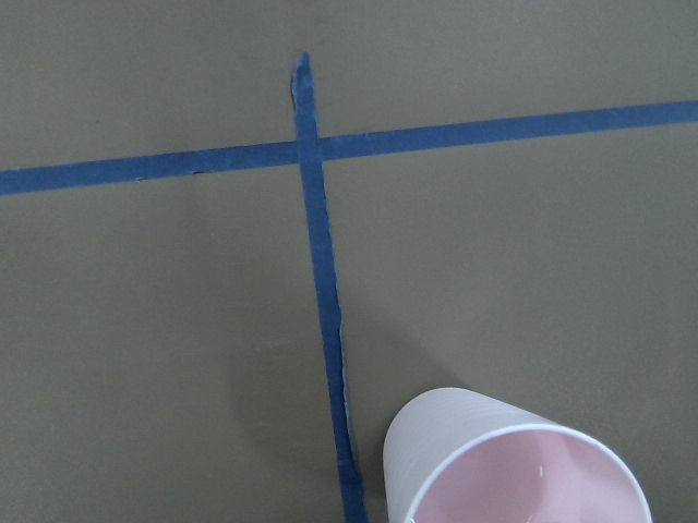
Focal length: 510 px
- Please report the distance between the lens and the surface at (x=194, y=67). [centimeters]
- 21.8 centimeters
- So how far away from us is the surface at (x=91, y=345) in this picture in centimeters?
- 21.6 centimeters
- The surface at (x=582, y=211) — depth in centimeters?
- 23.7 centimeters
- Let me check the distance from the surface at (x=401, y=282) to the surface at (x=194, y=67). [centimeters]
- 13.0 centimeters
